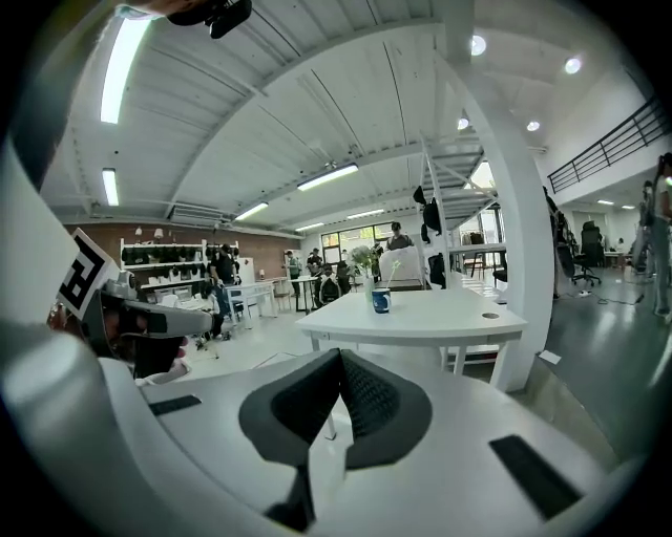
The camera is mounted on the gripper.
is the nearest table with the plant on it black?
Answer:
No, that table is white.
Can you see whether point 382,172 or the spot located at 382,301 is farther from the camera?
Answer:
point 382,172
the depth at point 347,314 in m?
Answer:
0.72
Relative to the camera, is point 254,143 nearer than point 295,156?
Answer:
Yes
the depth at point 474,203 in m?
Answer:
1.30
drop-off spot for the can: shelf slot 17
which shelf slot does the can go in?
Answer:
slot 17
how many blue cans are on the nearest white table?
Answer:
There is one blue can on it.
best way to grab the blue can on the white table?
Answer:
gently, around its sides
